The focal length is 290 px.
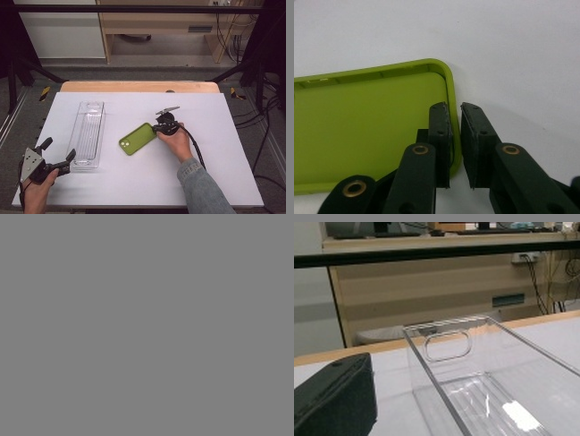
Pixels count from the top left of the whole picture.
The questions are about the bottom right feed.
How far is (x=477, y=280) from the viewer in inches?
61.32

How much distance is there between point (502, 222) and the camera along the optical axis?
6.194ft

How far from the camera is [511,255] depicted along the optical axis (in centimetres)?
155.7

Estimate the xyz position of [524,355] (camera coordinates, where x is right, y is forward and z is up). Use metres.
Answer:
(0.081, 0.256, -0.024)

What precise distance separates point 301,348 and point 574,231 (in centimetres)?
157.1

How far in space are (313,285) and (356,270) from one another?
187 mm

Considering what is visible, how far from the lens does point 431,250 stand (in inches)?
44.52

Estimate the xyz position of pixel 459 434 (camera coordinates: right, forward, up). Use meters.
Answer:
(0.013, 0.162, -0.060)

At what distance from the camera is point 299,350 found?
1407 millimetres

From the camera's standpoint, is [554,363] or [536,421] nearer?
[554,363]

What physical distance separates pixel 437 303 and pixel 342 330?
47.6cm

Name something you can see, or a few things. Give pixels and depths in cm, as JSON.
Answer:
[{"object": "tray", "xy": [511, 419], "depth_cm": 26.1}]

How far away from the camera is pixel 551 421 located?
251 millimetres

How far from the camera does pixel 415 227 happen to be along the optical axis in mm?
2005

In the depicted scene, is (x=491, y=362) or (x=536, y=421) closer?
(x=536, y=421)

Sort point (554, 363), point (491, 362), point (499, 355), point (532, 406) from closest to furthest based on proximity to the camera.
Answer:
1. point (554, 363)
2. point (532, 406)
3. point (499, 355)
4. point (491, 362)

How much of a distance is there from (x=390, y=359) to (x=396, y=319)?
3.645 ft

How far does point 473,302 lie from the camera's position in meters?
1.60
